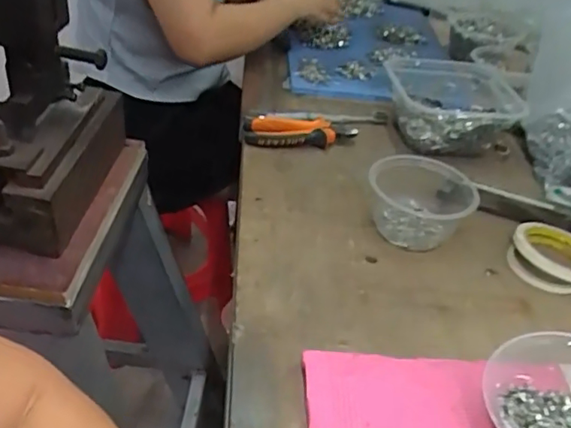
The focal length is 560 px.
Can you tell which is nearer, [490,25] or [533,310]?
[533,310]

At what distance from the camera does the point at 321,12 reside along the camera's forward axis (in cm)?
98.9

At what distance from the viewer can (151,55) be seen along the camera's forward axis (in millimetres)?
918

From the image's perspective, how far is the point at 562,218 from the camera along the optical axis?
63.4 cm

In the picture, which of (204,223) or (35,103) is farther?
(204,223)

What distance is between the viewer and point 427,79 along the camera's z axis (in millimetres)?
854

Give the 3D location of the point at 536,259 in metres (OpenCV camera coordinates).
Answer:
(0.267, 0.048, 0.591)

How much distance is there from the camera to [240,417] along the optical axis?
0.423 m

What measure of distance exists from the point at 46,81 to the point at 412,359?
1.482 ft

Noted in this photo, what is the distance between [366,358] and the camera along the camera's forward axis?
18.11 inches

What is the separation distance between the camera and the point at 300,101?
2.839 feet

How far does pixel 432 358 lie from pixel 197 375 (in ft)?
2.257

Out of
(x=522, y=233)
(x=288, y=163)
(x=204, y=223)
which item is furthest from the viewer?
(x=204, y=223)

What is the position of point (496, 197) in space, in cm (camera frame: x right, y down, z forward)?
(24.3, -1.9, 64.2)

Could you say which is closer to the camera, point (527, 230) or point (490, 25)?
point (527, 230)

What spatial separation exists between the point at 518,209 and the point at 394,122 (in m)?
0.236

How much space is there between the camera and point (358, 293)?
0.530 metres

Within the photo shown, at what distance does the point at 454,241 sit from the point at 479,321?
0.366 feet

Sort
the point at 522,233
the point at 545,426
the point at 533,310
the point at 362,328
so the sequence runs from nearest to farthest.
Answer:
the point at 545,426 → the point at 362,328 → the point at 533,310 → the point at 522,233

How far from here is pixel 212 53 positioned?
83.4 cm

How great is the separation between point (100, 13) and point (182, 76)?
0.534 ft

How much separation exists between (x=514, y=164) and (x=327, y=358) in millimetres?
460

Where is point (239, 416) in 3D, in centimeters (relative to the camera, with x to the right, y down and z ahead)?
(-3.5, 15.4, 42.4)
